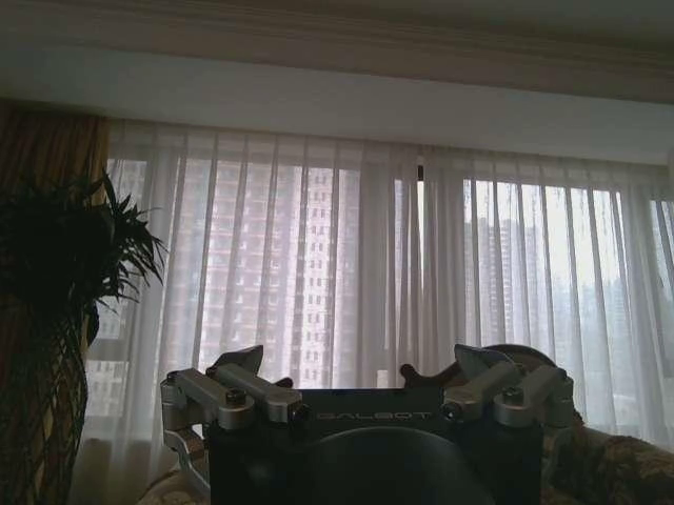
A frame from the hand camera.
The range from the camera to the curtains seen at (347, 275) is 2.49 metres.
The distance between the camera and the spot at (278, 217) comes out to 2.50 metres.
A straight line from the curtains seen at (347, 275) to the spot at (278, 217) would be 0.54 metres long.
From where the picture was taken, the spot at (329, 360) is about 2.38 metres away.
